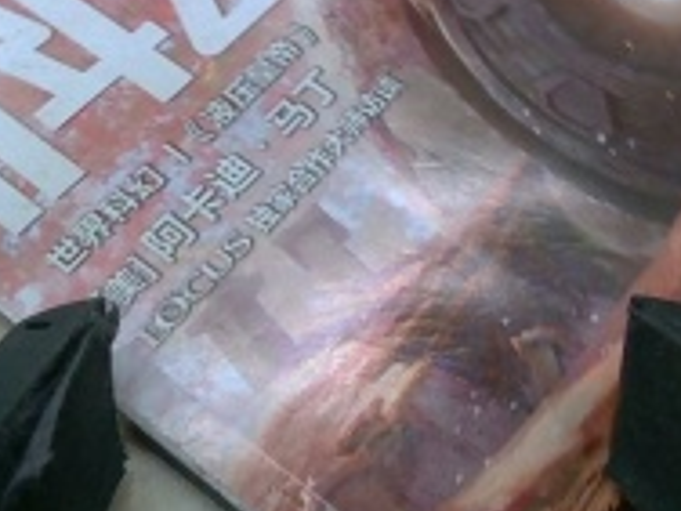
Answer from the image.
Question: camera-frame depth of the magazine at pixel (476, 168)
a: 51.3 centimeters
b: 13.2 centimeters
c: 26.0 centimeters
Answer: b: 13.2 centimeters

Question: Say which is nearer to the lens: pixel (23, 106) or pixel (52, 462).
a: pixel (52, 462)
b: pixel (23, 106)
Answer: a: pixel (52, 462)

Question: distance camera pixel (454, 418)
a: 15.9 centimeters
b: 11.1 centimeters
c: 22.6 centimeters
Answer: b: 11.1 centimeters

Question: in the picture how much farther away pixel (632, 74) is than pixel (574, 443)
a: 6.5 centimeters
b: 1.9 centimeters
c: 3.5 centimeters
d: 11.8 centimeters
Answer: c: 3.5 centimeters

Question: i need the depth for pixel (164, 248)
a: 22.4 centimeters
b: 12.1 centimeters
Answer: b: 12.1 centimeters

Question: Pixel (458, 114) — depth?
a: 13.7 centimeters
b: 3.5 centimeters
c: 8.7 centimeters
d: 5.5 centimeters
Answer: a: 13.7 centimeters

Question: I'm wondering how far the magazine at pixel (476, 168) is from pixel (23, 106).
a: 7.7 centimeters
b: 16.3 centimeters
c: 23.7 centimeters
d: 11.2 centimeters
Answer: a: 7.7 centimeters

